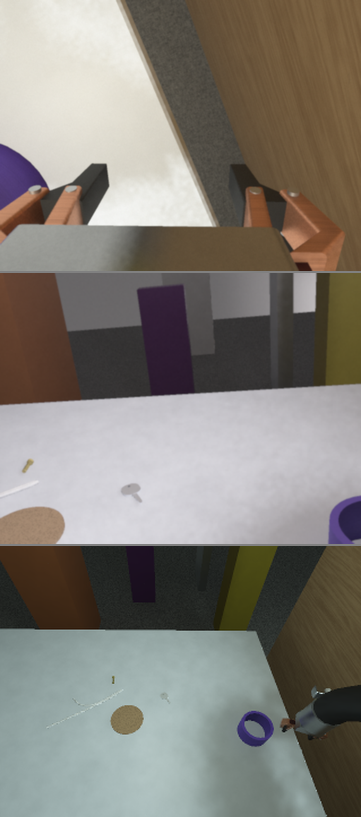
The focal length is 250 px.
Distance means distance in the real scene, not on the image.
(1) Measure point column 170, row 6 to point column 200, row 206, straight line. A rough figure will do.
Solution: Approx. 81 cm.
(2) Which is further off, point column 263, row 115 or point column 312, row 78?
Solution: Point column 263, row 115.
(3) Looking at this photo, is point column 170, row 6 or point column 48, row 101 farther from where the picture was taken?
Solution: Point column 170, row 6.
(4) Tell me the distance from the viewpoint to point column 200, row 206. A rough figure will do.
Solution: Approx. 16 cm.
